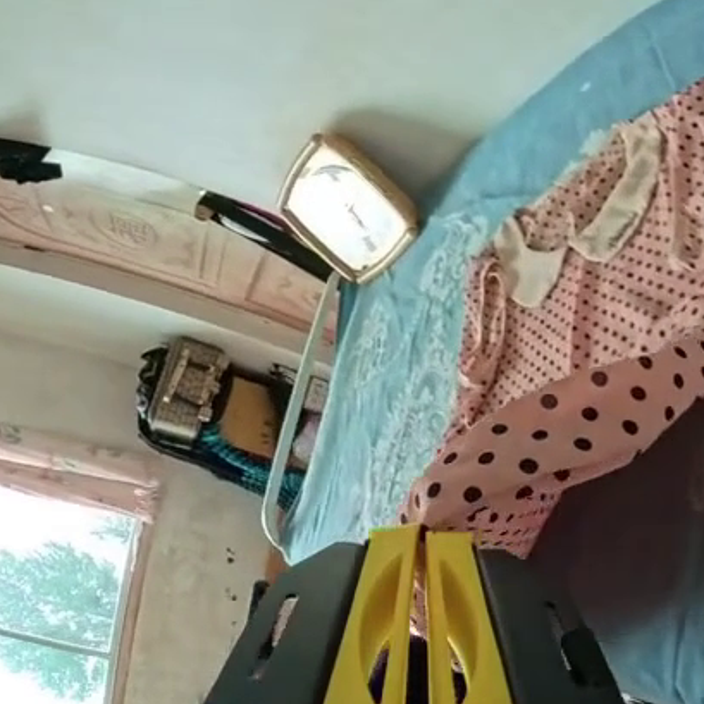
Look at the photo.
What's the range from the camera to the surface at column 178, row 694? Answer: 3.4 m
The surface at column 98, row 367 vs the surface at column 205, row 195, which is nearer the lens? Answer: the surface at column 205, row 195
How long would a straight line from the surface at column 312, row 291 to the surface at column 98, row 367 be? Answer: 2.3 m
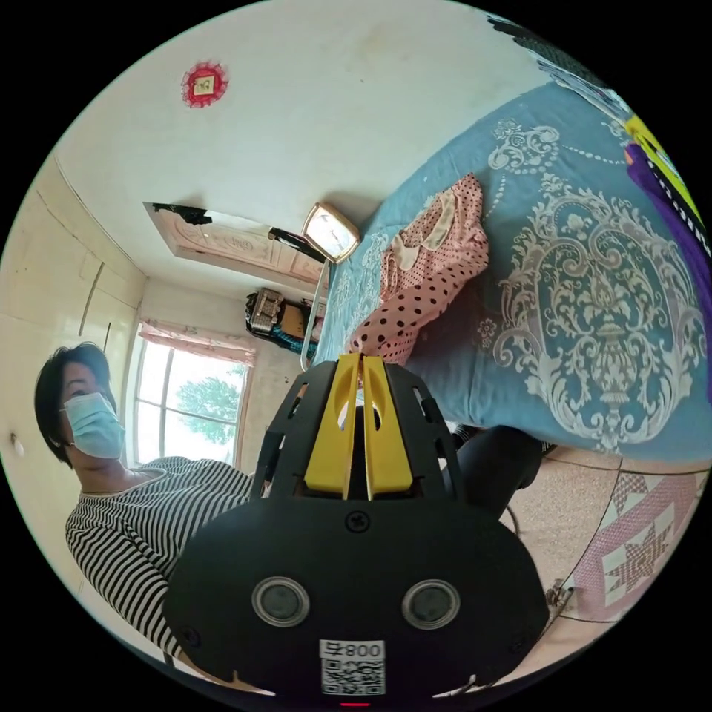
What's the range from the camera to the surface at column 242, row 414? Answer: 3.9 m
The surface at column 243, row 397 vs the surface at column 325, row 347, which is nearer the lens? Answer: the surface at column 325, row 347
How long would a straight line from the surface at column 469, row 225 to the surface at column 242, row 414 be? Answer: 4.6 m
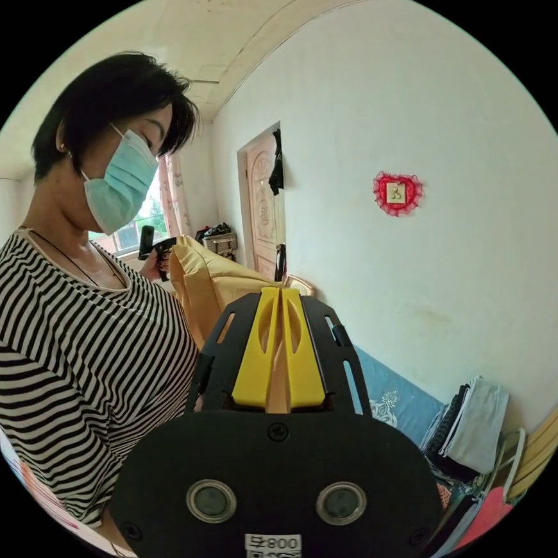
What's the range from the camera to the surface at column 228, row 240? Answer: 3.4 m
The surface at column 121, row 245 vs the surface at column 338, row 210, which is nearer the lens? Answer: the surface at column 338, row 210
How long would a straight line from the surface at column 376, row 335 to the surface at column 338, row 210 be? Answer: 1.1 m
